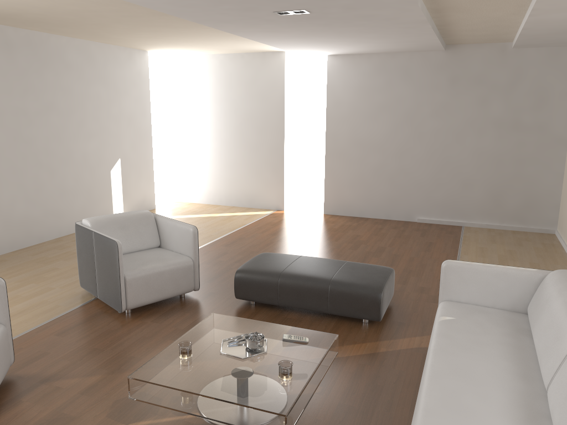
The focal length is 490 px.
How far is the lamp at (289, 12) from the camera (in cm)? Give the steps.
Opposite edges: (276, 13), (309, 11)
Physical size ≈ 28.1 cm
Apparent size = √((309 − 276)² + (13 − 11)²) = 33 px
Distance = focal length × physical size / apparent size = 490 × 28.1 / 33 = 417.2 cm
